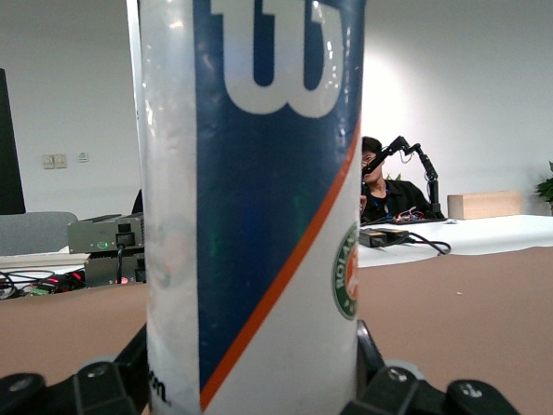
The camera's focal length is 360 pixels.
Please estimate how far the point at 512,295 lies from the point at 12,289. Measure in inches.
Answer:
29.8 inches
Tell me how far into the scene the point at 512,295 sits, measured from the camera. Measure in inches.
Answer:
16.3 inches
Out of the point at 271,210 and the point at 12,289, which is closer in?
Answer:
the point at 271,210
Camera-to-point at 260,239 range? Measure in inches.
Answer:
3.7 inches
Kindly provide the distance between the point at 260,239 and the point at 271,210. Measure in inches.
Answer:
0.3 inches
Depth to the point at 342,33, please. Measure in inches.
Answer:
3.8 inches
